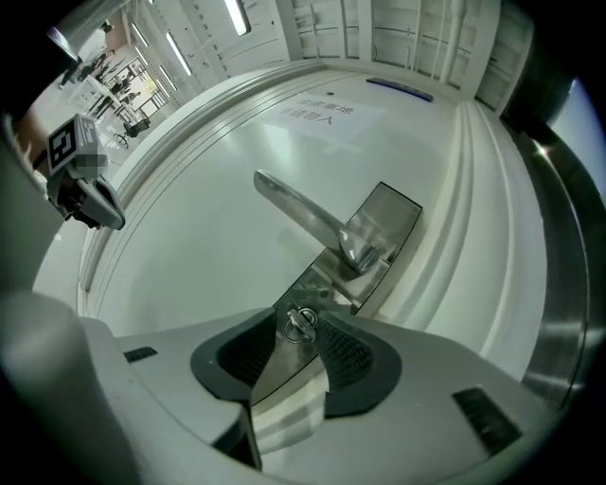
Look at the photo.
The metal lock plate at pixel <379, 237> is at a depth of 15 cm.
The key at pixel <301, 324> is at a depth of 13 cm.
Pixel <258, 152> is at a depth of 26 cm.
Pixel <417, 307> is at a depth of 12 cm.
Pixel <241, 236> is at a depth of 19 cm.
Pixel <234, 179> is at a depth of 24 cm.
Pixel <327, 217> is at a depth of 10 cm.
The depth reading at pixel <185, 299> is 17 cm.
